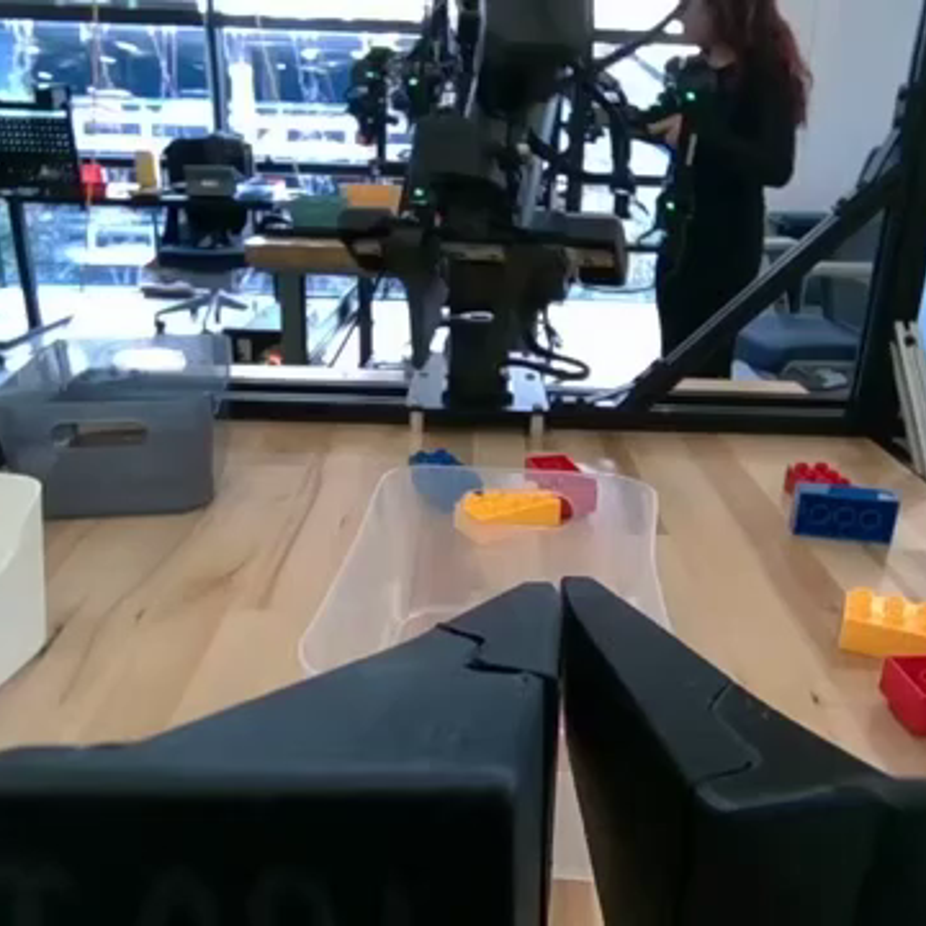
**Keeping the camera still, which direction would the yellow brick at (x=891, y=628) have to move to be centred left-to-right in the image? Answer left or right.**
left

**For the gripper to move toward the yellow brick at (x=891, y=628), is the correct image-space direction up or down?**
down

